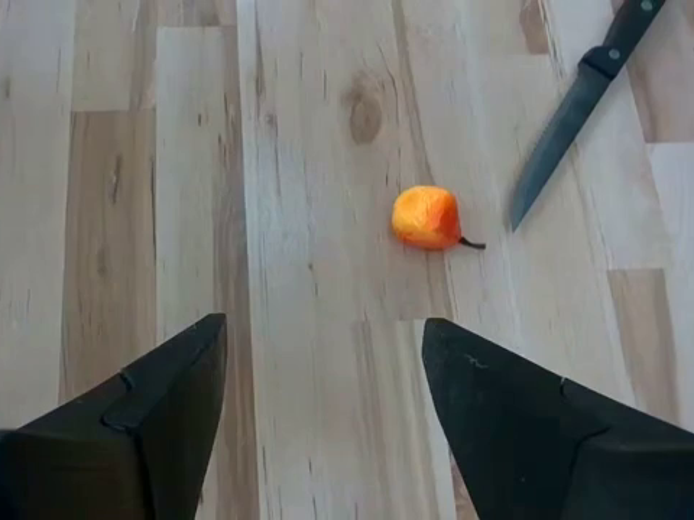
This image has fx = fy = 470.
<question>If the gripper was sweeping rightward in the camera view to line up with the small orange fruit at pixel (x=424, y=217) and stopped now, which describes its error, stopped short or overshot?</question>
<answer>stopped short</answer>
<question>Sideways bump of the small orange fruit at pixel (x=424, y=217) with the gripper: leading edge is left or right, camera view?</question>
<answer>right</answer>
